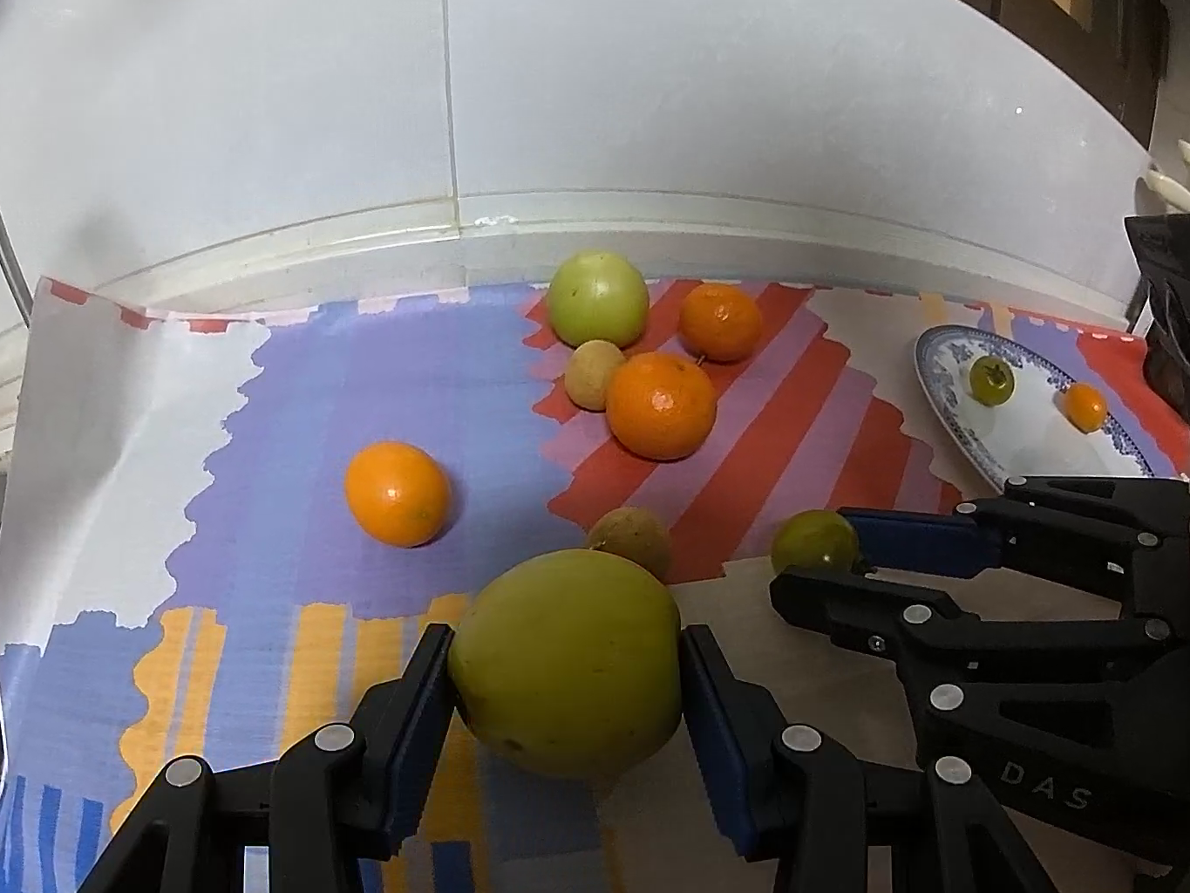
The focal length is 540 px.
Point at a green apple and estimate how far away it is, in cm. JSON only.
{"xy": [599, 299], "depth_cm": 22.8}
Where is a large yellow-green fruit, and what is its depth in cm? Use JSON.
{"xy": [565, 653], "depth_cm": 9.0}
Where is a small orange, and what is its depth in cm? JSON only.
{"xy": [396, 487], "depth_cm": 15.6}
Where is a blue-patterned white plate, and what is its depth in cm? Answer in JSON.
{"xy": [1020, 437], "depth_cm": 21.9}
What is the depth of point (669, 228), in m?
0.267
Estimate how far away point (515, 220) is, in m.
0.263
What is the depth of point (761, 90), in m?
0.214
